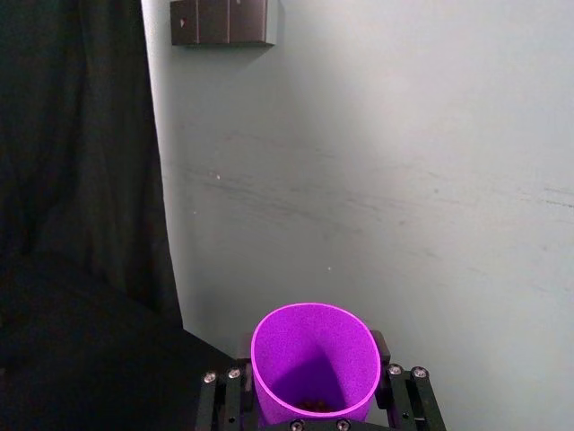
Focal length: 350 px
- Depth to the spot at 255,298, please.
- 0.893 m
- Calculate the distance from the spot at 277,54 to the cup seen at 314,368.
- 0.656 m
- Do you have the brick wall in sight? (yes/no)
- no
